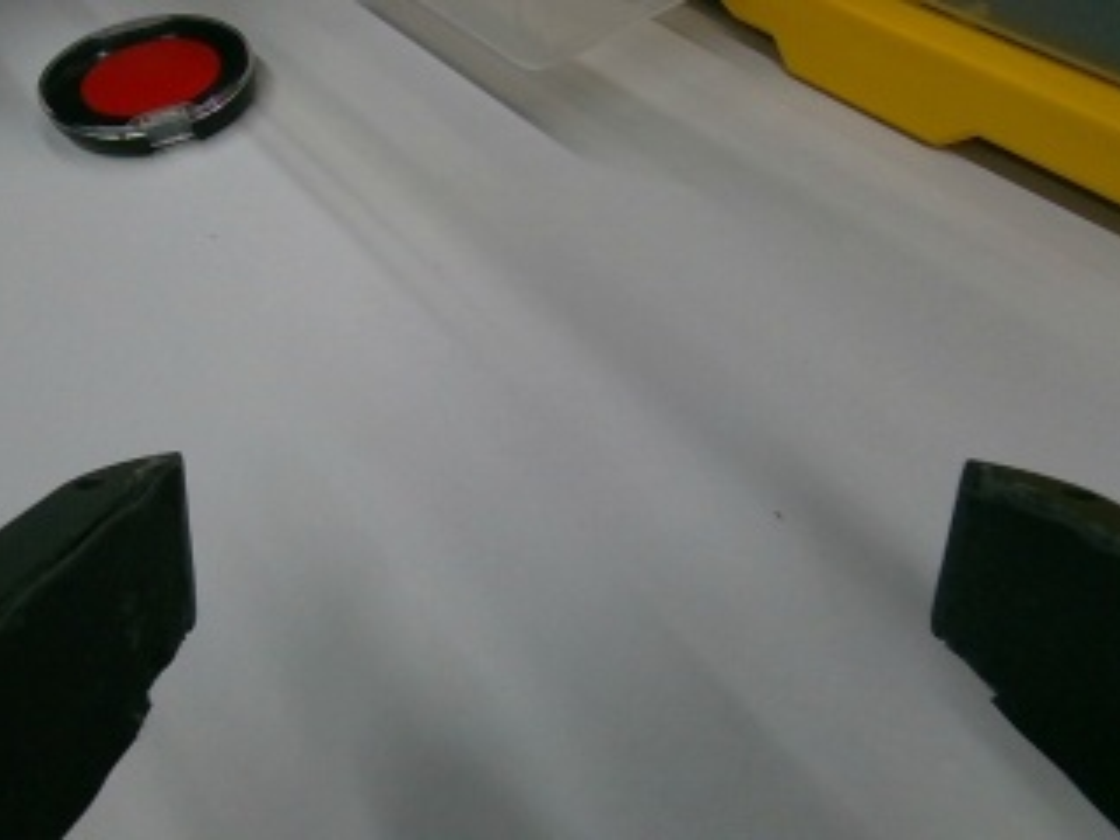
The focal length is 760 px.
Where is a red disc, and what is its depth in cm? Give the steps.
Location: (155, 75)
Edges: (81, 94), (220, 57)
Apparent size = sqrt((220 - 81)^2 + (94 - 57)^2) = 144 px
Physical size: about 4.1 cm
Depth = focal length * physical size / apparent size = 760 * 4.1 / 144 = 21.6 cm
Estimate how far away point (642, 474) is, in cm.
15.1
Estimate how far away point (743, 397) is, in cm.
16.1
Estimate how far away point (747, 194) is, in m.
0.197
